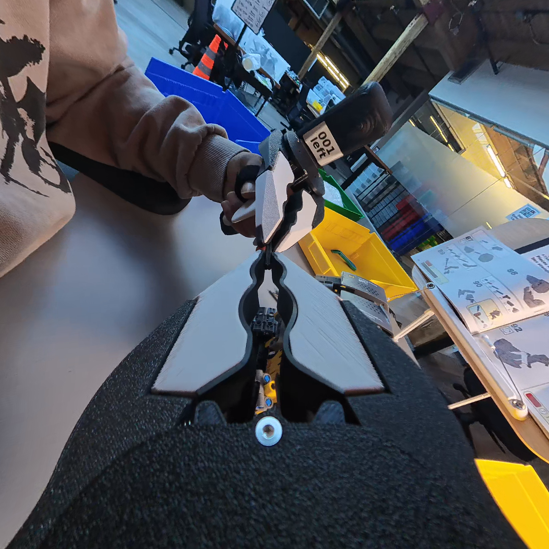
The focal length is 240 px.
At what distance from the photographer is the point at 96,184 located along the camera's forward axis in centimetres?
31.0

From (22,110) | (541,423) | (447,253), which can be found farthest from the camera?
(447,253)

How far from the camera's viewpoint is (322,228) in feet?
2.00

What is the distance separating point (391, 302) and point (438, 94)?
489.9 cm

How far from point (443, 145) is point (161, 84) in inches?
225.30

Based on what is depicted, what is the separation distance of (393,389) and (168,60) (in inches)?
167.89

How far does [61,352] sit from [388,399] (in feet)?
0.77

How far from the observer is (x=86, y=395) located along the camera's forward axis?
7.11 inches

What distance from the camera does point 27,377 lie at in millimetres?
167

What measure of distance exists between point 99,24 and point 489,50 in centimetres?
649.1

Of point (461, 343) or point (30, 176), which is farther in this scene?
point (461, 343)

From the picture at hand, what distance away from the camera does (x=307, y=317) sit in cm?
8.7

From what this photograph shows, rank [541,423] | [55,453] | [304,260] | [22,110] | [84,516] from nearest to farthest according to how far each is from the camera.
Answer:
1. [84,516]
2. [55,453]
3. [22,110]
4. [541,423]
5. [304,260]

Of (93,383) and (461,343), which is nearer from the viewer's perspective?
(93,383)

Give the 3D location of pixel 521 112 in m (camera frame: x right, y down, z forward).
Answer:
(3.702, -2.418, 3.652)

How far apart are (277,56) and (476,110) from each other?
4001 millimetres

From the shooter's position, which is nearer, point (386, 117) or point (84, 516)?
point (84, 516)

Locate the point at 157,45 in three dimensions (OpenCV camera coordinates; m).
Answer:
(-1.536, -3.021, 3.166)

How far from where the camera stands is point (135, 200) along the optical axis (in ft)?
1.07

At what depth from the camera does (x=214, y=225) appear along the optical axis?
41.9 centimetres

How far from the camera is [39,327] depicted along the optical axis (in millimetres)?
188

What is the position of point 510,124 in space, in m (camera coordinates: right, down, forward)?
(3.596, -2.277, 3.710)

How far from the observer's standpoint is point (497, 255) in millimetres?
404
